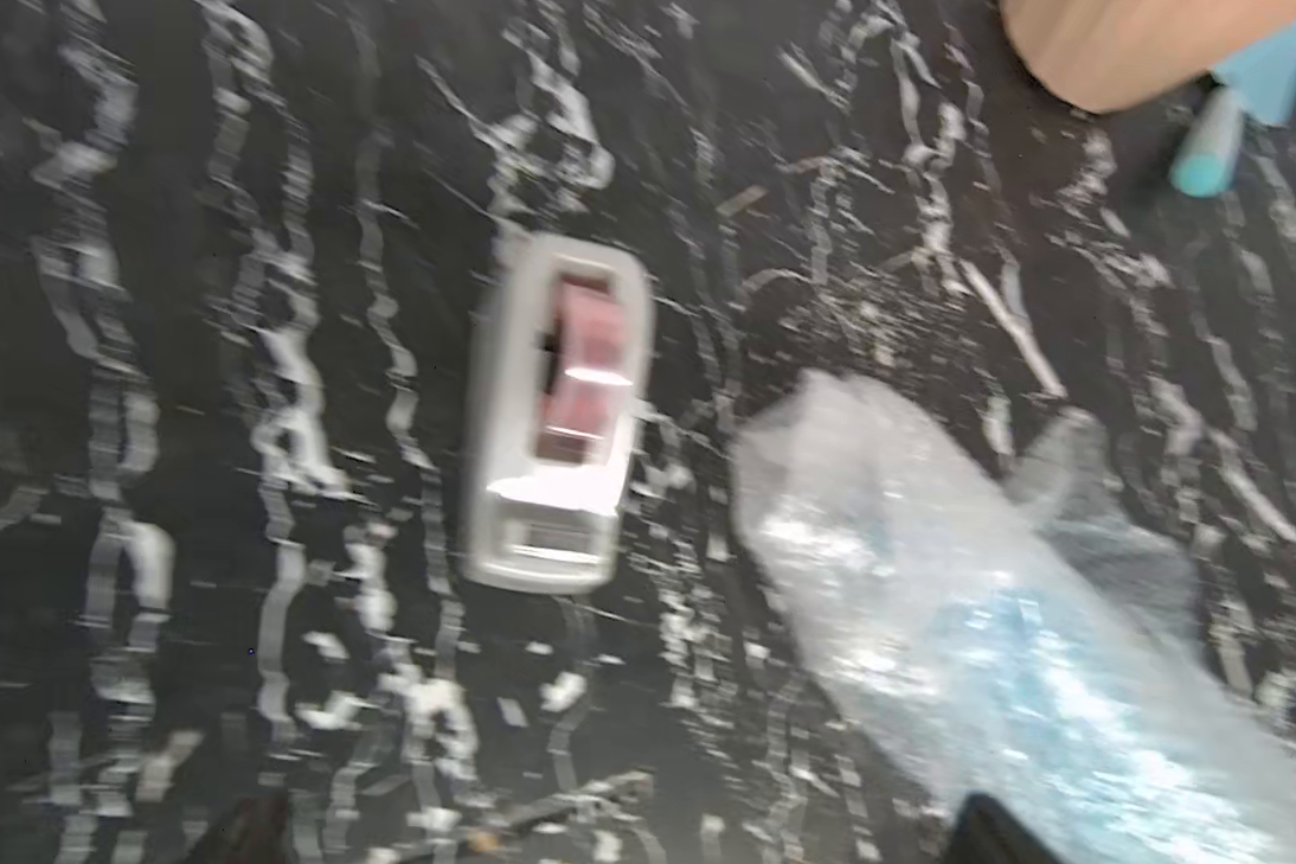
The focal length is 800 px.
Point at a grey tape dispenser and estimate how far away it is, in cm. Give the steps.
Location: (565, 423)
Edge pixels: (522, 590), (582, 241)
Apparent span = sqrt((582 - 522)^2 + (590 - 241)^2) = 354 px
True span ≈ 11.8 cm
Distance from the camera = focal length * true span / apparent span = 800 * 11.8 / 354 = 26.7 cm
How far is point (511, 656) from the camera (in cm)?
29.4
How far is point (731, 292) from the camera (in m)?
0.367
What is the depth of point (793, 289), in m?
0.379
